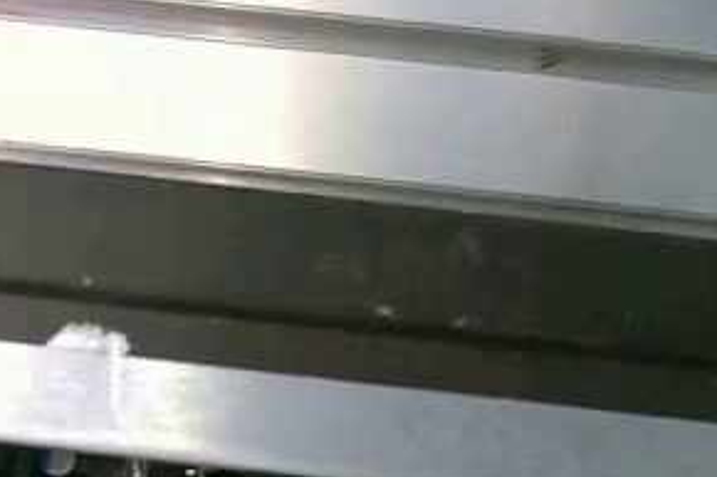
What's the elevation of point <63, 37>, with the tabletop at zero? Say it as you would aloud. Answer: zero centimetres
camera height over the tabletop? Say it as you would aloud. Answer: twenty-four centimetres
